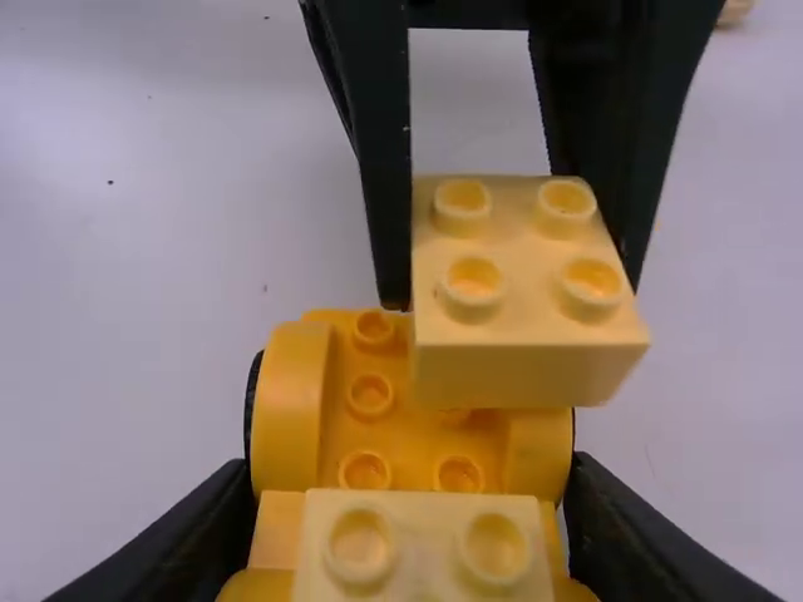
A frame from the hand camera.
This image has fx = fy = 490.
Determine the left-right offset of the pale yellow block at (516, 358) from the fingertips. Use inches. right by 0.6in
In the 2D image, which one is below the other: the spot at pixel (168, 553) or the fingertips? the spot at pixel (168, 553)
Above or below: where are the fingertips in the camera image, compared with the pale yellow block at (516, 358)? below
